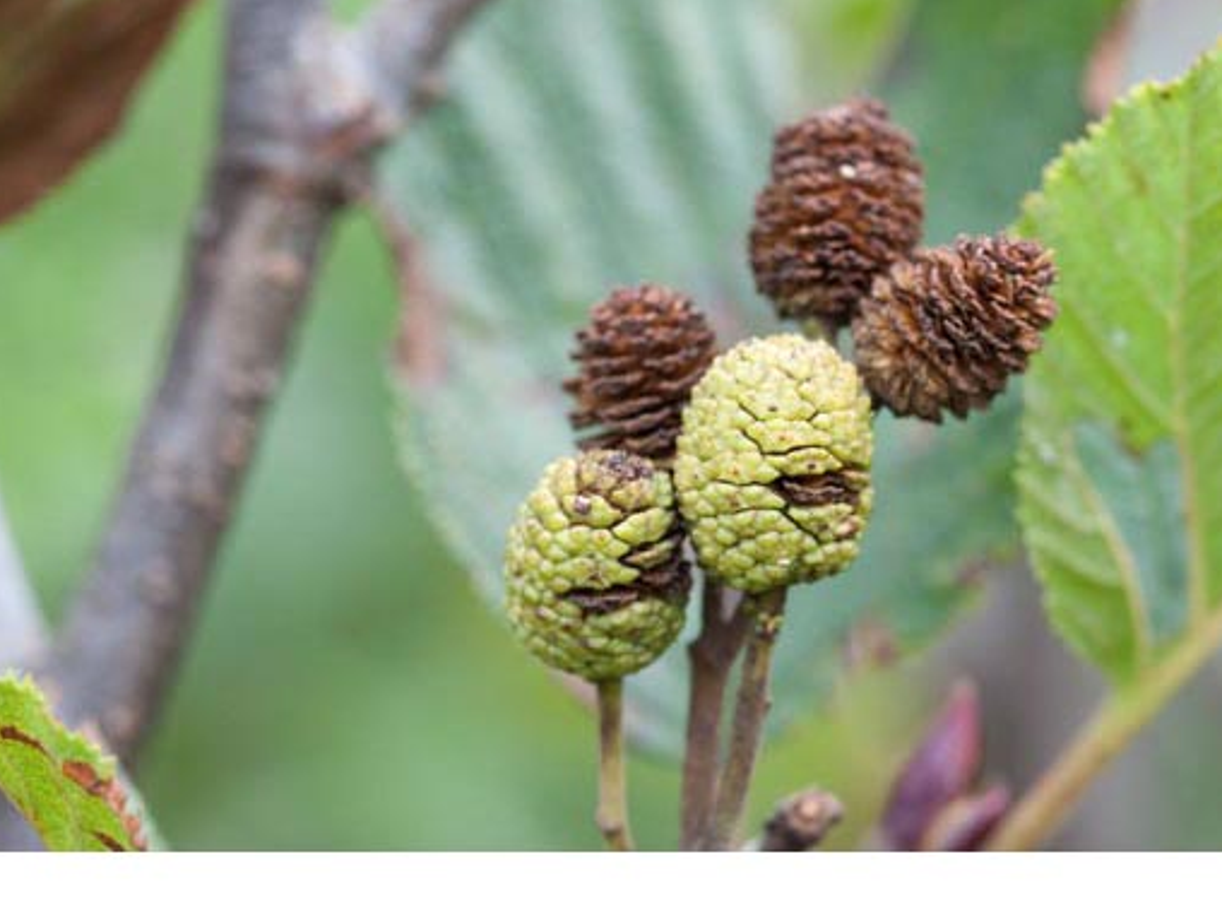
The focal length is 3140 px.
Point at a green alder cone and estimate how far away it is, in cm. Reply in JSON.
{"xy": [775, 463], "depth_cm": 19.1}
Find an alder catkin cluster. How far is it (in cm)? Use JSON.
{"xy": [761, 403], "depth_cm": 19.2}
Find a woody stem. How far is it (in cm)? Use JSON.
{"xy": [746, 718], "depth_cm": 19.8}
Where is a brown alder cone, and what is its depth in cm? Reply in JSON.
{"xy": [835, 210], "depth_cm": 21.0}
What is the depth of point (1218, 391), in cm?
23.4
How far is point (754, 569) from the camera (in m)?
0.19
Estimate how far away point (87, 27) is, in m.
0.26
